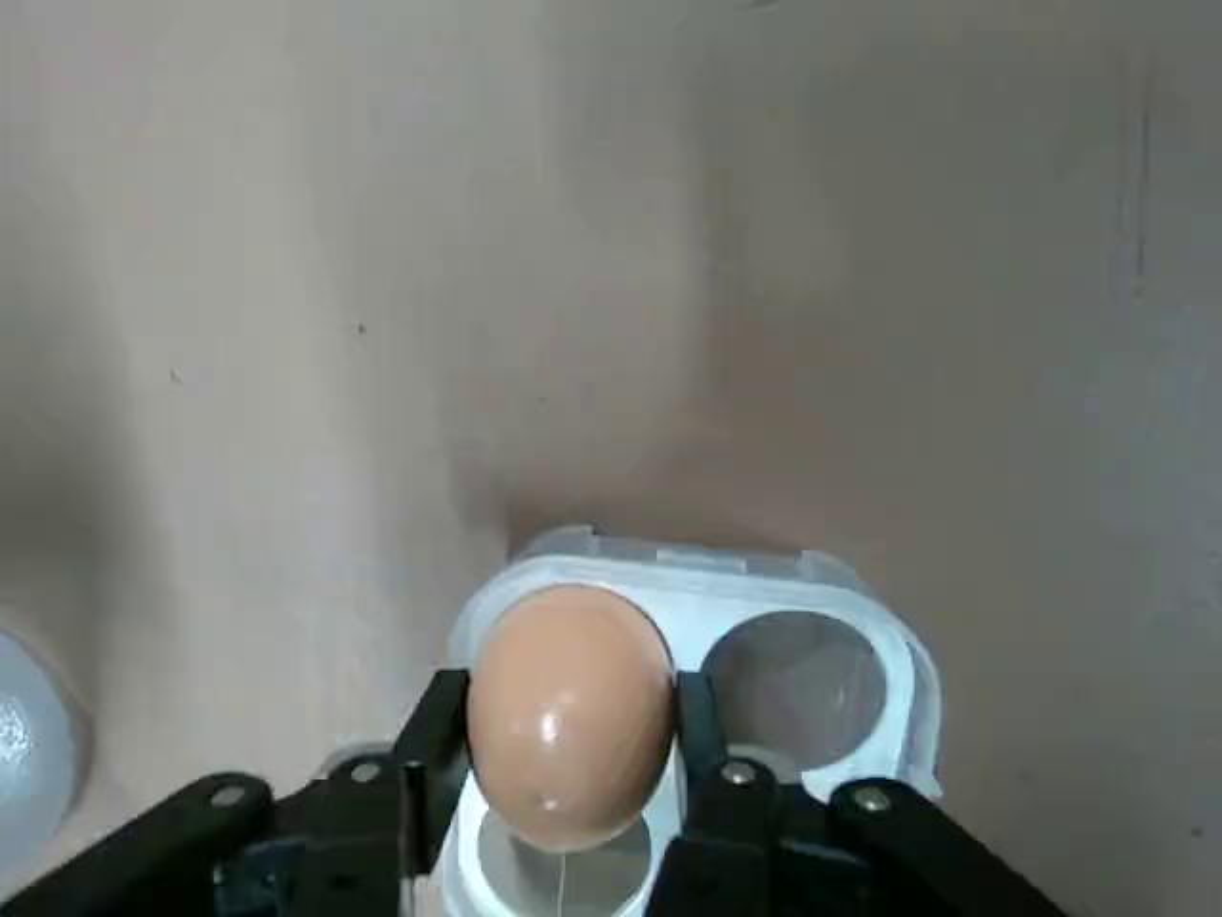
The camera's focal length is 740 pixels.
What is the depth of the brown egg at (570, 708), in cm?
13.6
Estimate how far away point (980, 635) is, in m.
0.182
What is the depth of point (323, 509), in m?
0.190
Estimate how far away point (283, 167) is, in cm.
17.4
